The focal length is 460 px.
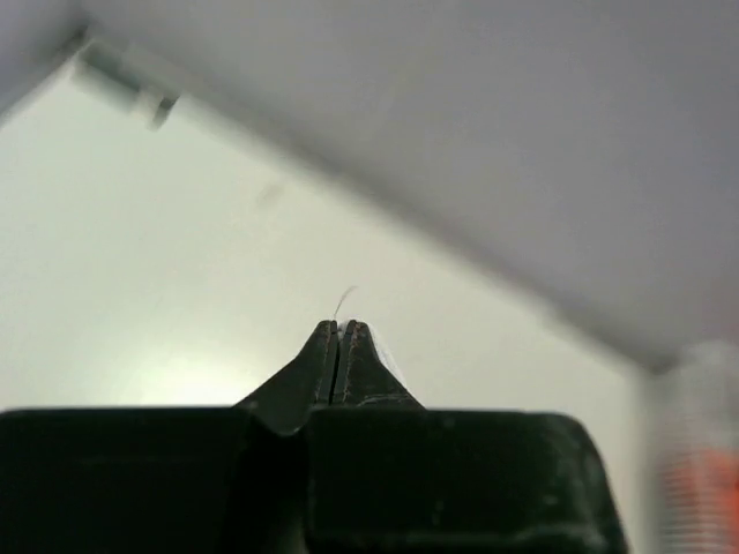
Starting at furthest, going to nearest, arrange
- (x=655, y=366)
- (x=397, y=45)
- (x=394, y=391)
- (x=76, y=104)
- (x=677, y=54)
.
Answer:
(x=655, y=366) → (x=76, y=104) → (x=397, y=45) → (x=677, y=54) → (x=394, y=391)

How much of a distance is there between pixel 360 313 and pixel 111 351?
10.55 inches

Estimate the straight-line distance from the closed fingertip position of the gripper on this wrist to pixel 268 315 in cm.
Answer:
36.2

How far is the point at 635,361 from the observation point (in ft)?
2.412

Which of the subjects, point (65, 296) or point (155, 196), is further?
point (155, 196)

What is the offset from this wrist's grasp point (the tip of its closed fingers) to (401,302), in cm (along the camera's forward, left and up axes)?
(43.3, -5.7, -1.1)

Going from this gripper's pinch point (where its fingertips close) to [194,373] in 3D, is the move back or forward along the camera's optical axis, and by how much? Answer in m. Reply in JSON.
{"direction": "forward", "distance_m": 0.290}

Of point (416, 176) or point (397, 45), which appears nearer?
point (397, 45)

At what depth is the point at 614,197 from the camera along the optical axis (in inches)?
20.58

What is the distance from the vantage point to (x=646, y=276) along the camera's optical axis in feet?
1.966

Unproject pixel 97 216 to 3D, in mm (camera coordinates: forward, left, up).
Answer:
(463, 271, 67)

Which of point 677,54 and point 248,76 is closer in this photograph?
point 677,54

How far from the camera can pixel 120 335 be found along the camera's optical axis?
42.6 cm

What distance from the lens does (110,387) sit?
15.91 inches

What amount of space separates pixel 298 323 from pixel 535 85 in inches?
13.79

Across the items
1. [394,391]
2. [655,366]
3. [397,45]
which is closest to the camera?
[394,391]

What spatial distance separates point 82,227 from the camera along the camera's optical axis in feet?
1.483

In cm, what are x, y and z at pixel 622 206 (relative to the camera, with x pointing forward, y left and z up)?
(52.8, -30.8, 8.9)

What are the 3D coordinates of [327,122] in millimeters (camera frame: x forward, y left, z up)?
(564, 42, 198)

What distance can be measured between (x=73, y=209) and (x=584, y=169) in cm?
54.9

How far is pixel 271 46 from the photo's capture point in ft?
1.661

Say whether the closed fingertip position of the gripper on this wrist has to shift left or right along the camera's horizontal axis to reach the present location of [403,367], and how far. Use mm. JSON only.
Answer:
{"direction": "right", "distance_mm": 57}

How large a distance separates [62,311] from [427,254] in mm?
437

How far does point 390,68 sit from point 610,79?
0.708 ft

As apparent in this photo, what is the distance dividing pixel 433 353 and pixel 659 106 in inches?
13.94

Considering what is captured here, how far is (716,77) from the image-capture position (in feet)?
1.308

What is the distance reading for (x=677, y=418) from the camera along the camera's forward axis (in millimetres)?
647
